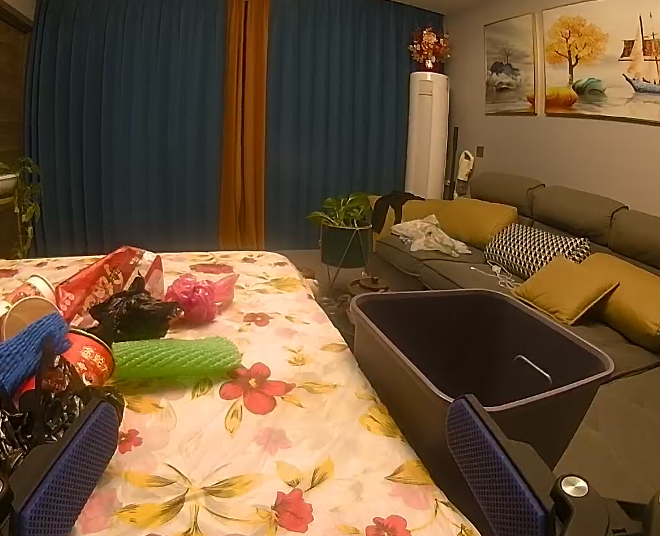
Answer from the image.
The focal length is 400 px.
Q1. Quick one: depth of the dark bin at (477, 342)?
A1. 0.49 meters

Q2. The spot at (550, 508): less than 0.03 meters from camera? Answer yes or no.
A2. no

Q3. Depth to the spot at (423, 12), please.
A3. 3.16 meters

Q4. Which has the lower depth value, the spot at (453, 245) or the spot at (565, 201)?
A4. the spot at (565, 201)

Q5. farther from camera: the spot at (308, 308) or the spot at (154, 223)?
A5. the spot at (154, 223)

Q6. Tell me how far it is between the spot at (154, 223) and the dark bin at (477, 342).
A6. 2.98 meters

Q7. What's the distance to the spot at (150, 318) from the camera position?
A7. 0.36 meters

